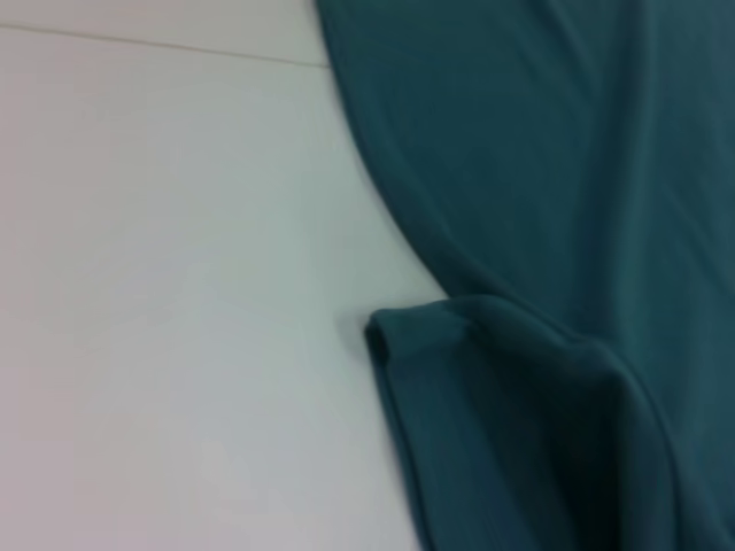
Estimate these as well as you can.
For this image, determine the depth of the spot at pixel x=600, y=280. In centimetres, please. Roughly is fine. About 30 cm.
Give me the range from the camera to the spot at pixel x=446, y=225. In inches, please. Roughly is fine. The depth is 12 in.
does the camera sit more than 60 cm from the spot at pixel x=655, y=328 No.
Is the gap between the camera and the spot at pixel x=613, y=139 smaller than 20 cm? No.
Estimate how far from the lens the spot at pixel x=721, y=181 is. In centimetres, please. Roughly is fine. I'd estimate 38 cm.
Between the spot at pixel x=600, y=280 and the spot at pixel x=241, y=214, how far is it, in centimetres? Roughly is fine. About 15 cm.
